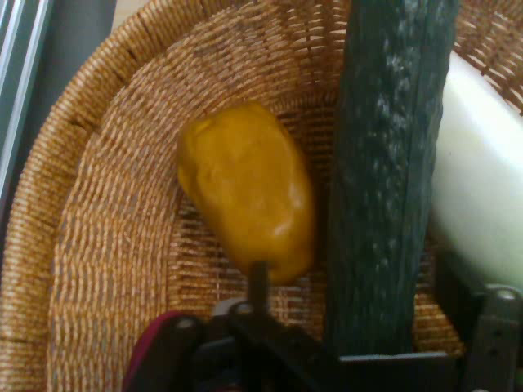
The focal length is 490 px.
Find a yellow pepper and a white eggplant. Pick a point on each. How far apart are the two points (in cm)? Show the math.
Yellow pepper: pixel (249, 188), depth: about 21.4 cm
White eggplant: pixel (482, 188), depth: about 19.0 cm
Gap across the image: about 8.9 cm
Depth gap = 21.4 - 19.0 = 2.4 cm
Distance = sqrt(gap across the image^2 + depth gap^2) = sqrt(8.9^2 + 2.4^2) = 9.2 cm
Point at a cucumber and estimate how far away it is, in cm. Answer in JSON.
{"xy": [384, 163], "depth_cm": 18.2}
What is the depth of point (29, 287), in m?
0.209
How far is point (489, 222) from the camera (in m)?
0.188
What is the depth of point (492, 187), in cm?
18.9
